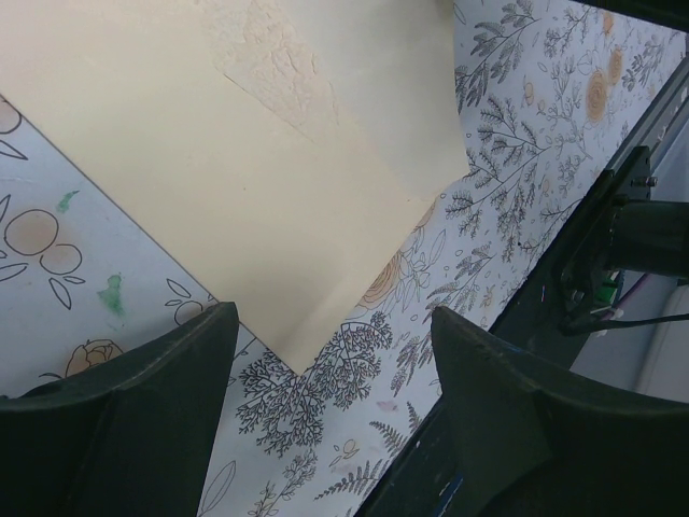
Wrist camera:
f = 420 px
- Which of the spot at pixel [122, 249] or the spot at pixel [462, 232] is the shorter distance from the camera?
- the spot at pixel [122, 249]
- From the camera, how far is the spot at pixel [259, 190], in centimeters? Don't use digits.
- fifteen centimetres
- Give the range difference of the spot at pixel [410, 393] relative to the spot at pixel [318, 399]. (Unit: centimeters) Don't use digits.
- four centimetres
- Are the camera and the spot at pixel [149, 316] separated by more than 30 centimetres? (yes/no)
- no
- What's the distance from my viewpoint to the spot at pixel [194, 351], in centimeters? Don't use digits.
- eleven centimetres
